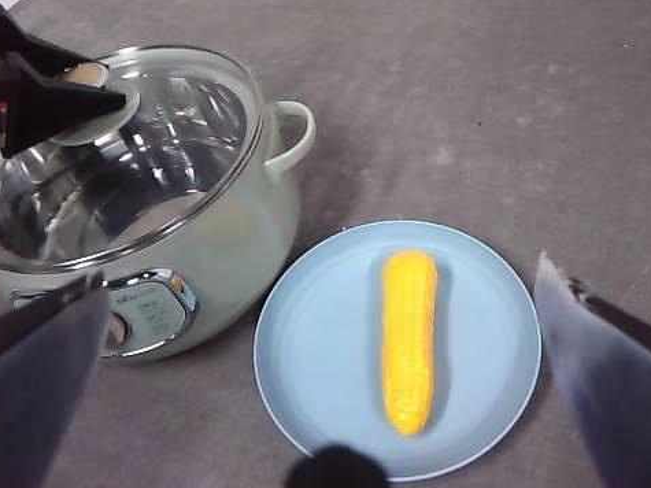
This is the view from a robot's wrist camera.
> Should a planner that only sees the right half of the picture be able to grasp the lid? Return JSON.
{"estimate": "no"}
> If the robot clears objects from right to left in the image, which does it pick first, the lid or the corn? Return JSON.
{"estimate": "the corn"}
> If I exchange the positions of the corn and the steamer, which way does the corn travel in this photo, left or right? Return JSON.
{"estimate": "left"}
